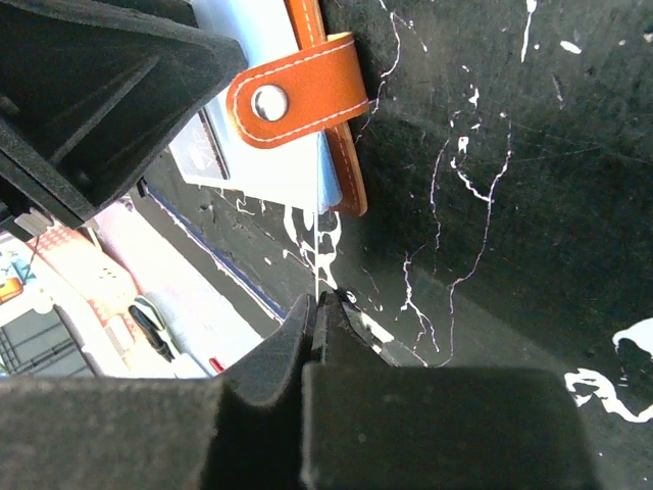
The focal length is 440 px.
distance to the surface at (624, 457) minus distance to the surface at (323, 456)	9.9 cm
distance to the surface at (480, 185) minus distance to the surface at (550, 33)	3.2 cm
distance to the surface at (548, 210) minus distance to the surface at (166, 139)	-4.7 cm
